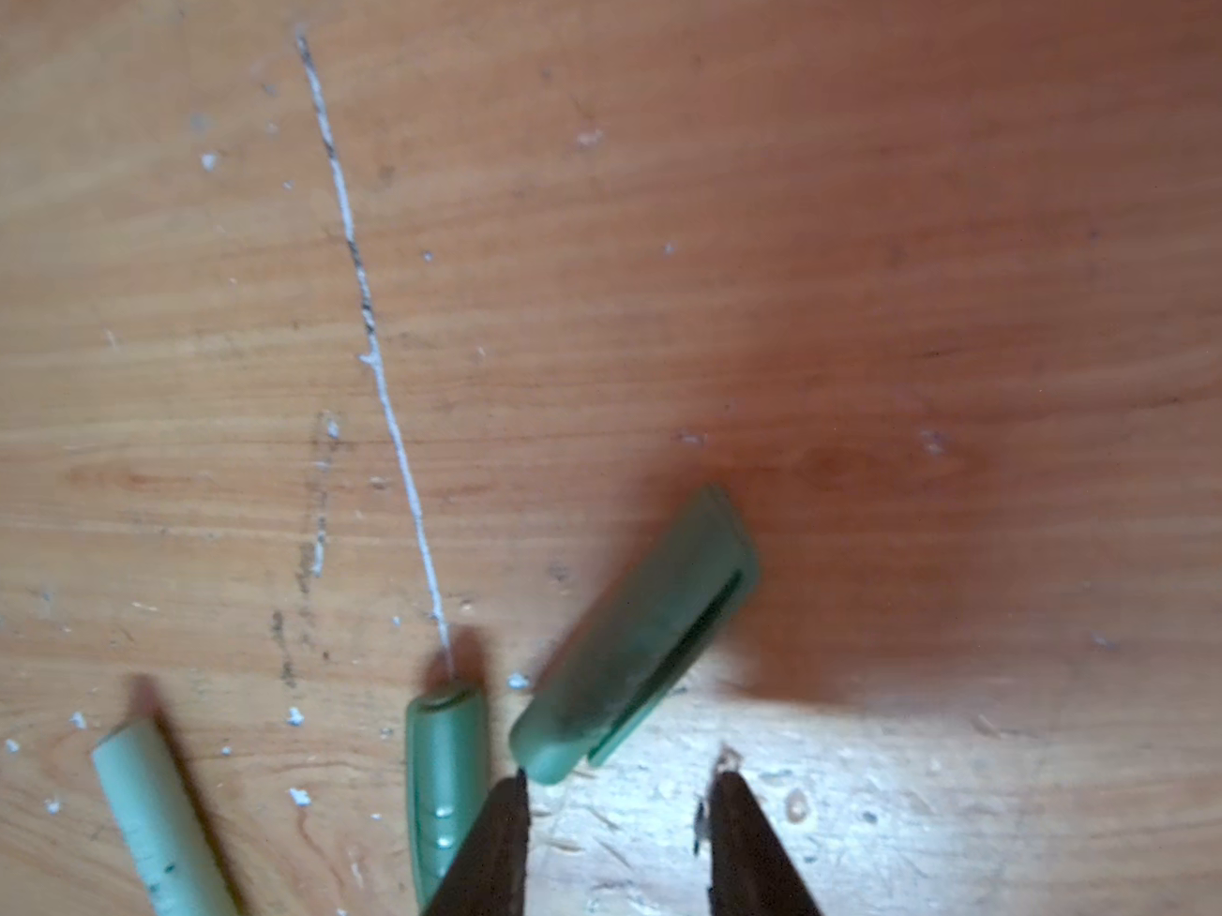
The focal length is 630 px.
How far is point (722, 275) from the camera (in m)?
0.102
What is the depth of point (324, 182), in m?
0.117
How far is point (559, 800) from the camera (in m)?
0.124
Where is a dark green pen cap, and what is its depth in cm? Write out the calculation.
Location: (650, 626)
Opposite edges: (594, 606), (678, 679)
Apparent size = √((678 − 594)² + (679 − 606)²) = 111 px
Actual size ≈ 1.8 cm
Distance from the camera = focal length × actual size ÷ apparent size = 630 × 1.8 ÷ 111 = 10.2 cm
